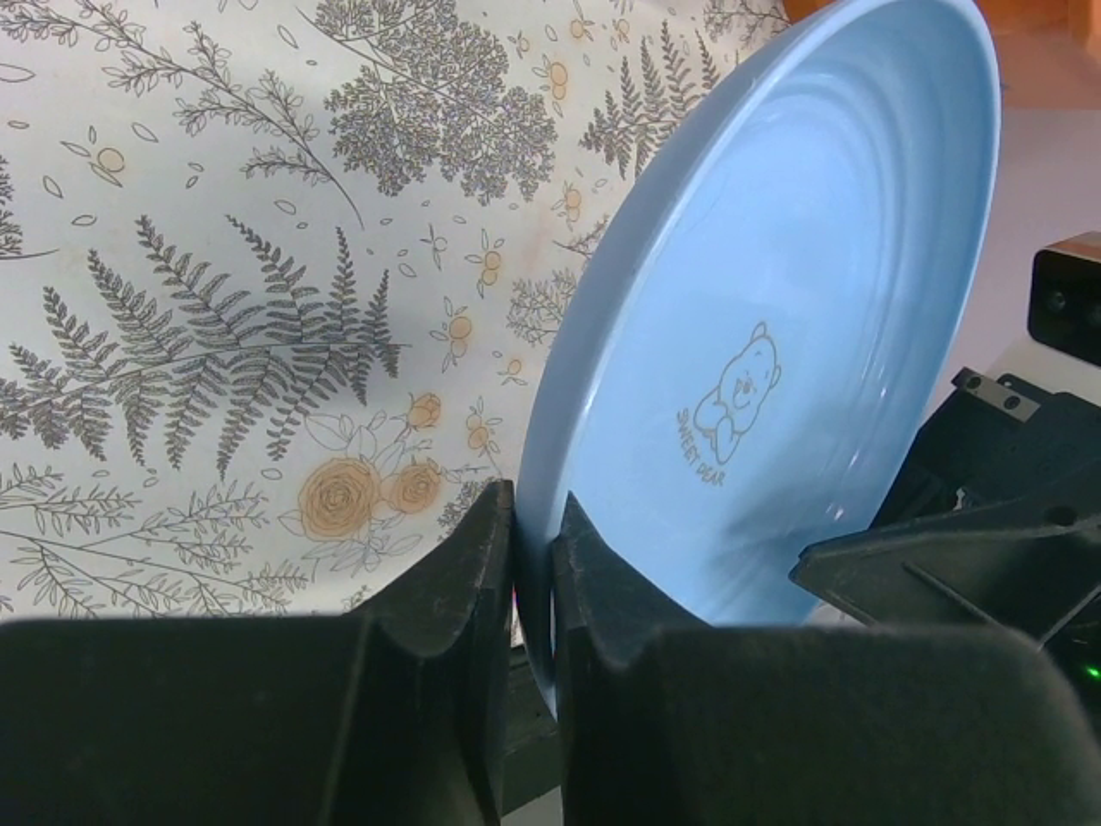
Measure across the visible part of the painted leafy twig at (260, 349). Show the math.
True size ≈ 13.1 cm
Endpoints: (50, 325), (397, 365)
Size in the image = √((397 − 50)² + (365 − 325)²) = 349 px
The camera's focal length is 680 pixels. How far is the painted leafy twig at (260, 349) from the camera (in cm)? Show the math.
Distance = focal length × true size ÷ size in the image = 680 × 13.1 ÷ 349 = 25.5 cm
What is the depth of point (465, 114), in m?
0.298
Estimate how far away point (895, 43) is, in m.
0.149
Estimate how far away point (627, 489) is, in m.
0.172
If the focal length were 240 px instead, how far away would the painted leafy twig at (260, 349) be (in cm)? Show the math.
Distance = focal length × true size ÷ size in the image = 240 × 13.1 ÷ 349 = 9.0 cm
